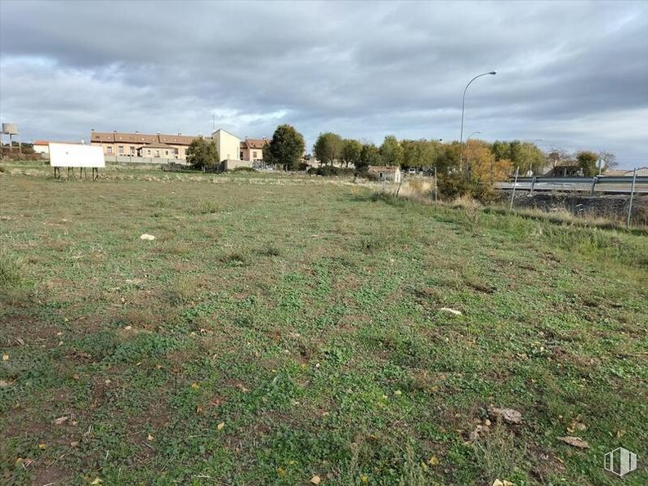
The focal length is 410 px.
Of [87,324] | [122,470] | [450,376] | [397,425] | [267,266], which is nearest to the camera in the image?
[122,470]

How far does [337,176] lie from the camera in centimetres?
7225

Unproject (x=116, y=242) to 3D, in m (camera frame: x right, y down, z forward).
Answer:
(-4.37, -0.02, 8.57)

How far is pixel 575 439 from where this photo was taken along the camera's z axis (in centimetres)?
271

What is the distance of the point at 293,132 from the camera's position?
74938 millimetres

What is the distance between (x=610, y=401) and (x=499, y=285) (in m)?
3.28

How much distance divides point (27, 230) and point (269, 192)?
63.0 feet

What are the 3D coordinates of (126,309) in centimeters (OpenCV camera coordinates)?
(-228, 77, 470)

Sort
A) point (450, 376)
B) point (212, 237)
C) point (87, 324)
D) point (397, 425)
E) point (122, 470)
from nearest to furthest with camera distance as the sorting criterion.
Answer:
point (122, 470) < point (397, 425) < point (450, 376) < point (87, 324) < point (212, 237)

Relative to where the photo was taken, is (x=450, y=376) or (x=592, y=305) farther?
(x=592, y=305)

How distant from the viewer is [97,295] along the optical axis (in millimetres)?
5172

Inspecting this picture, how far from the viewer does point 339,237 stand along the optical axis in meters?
10.3

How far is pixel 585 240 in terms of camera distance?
9805 millimetres

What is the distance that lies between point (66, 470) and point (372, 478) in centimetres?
173

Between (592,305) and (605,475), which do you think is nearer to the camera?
(605,475)

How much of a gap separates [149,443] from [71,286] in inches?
149

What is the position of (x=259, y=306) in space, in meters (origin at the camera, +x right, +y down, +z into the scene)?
(-0.78, 0.77, 4.95)

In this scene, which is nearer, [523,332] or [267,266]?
[523,332]

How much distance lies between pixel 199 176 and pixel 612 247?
45.2 meters

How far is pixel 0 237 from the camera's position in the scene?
8.53 m

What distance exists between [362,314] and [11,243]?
739 centimetres

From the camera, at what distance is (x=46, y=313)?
4508 mm

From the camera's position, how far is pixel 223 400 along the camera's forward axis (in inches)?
118
